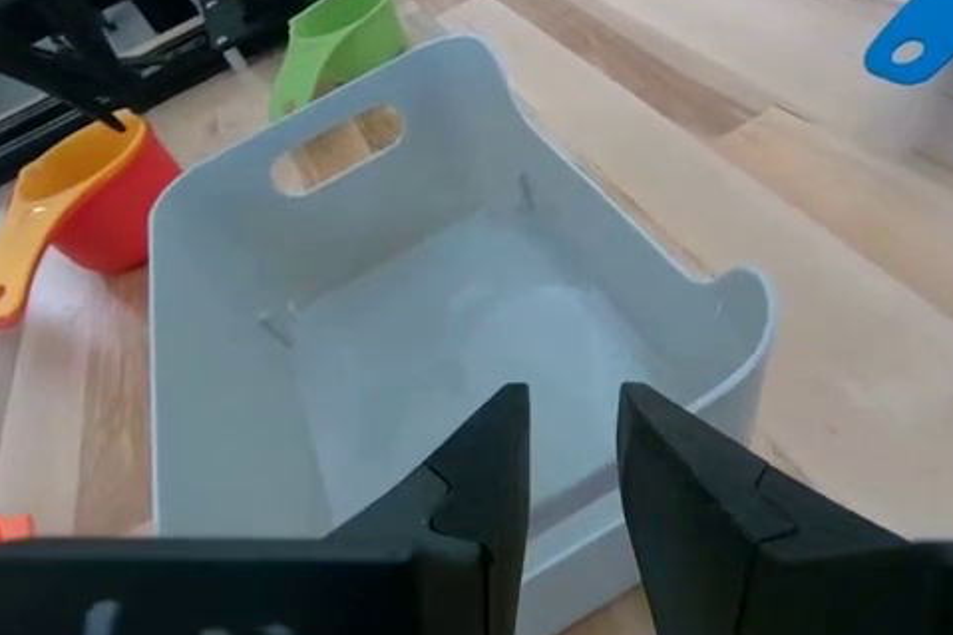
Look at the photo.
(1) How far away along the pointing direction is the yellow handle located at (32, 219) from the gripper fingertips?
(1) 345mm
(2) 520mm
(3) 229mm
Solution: 3
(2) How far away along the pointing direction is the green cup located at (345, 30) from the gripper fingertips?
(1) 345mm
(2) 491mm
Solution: 1
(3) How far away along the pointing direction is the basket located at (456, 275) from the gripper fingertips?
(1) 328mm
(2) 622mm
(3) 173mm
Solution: 3
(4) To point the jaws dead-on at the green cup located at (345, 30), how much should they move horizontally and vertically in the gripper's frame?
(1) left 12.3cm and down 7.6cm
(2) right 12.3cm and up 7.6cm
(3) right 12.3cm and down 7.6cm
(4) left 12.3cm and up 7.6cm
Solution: 4
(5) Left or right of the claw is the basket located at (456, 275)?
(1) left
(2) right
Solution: 1
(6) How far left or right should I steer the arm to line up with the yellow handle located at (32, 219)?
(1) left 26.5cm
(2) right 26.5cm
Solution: 1
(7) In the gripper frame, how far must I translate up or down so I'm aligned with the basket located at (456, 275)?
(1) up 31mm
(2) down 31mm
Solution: 2
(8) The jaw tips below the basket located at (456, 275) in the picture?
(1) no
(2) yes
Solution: 2
